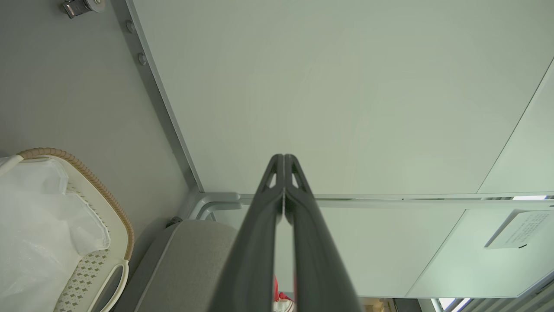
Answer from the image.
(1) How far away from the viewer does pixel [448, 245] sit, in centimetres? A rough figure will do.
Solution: Depth: 104 cm.
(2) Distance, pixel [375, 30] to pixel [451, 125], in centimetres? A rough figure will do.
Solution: About 41 cm apart.
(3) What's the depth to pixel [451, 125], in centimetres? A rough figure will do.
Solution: Looks like 69 cm.
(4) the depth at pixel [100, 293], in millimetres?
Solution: It's about 401 mm away.
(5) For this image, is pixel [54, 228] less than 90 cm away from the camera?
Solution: Yes
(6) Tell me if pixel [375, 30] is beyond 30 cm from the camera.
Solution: Yes
